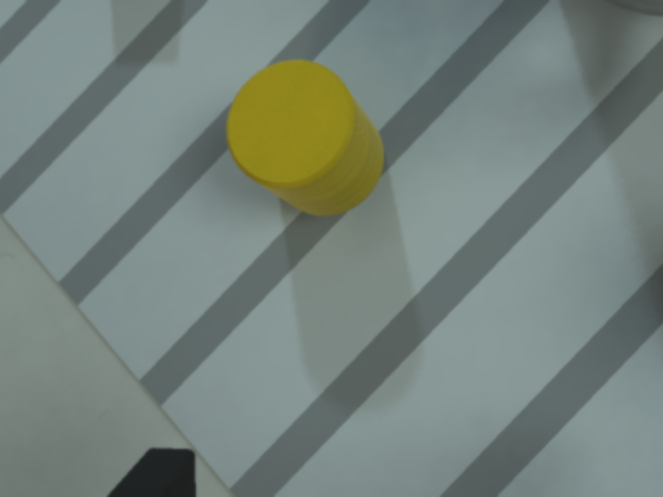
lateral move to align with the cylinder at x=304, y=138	left 32 mm
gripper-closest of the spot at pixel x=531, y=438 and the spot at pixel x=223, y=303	the spot at pixel x=531, y=438
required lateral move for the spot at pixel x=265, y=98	left
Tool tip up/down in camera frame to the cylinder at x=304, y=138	up
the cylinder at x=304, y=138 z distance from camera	168 mm
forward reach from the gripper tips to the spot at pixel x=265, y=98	51 mm
